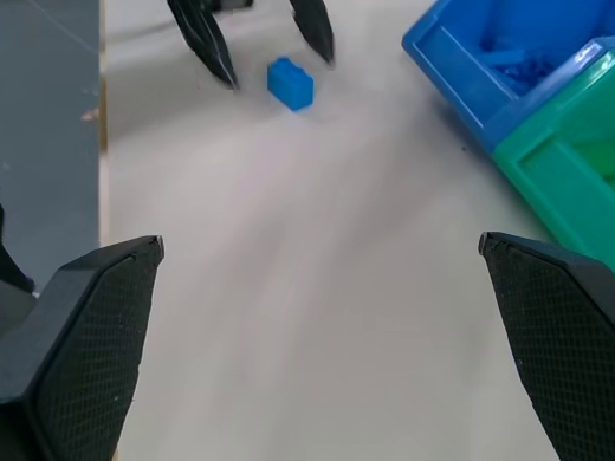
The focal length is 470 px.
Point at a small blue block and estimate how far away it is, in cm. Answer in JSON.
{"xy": [291, 85], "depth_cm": 28.4}
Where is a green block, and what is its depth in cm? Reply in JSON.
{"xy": [594, 228], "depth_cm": 18.9}
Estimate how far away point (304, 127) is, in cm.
28.6
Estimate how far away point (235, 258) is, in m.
0.22
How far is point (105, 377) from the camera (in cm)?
7.1
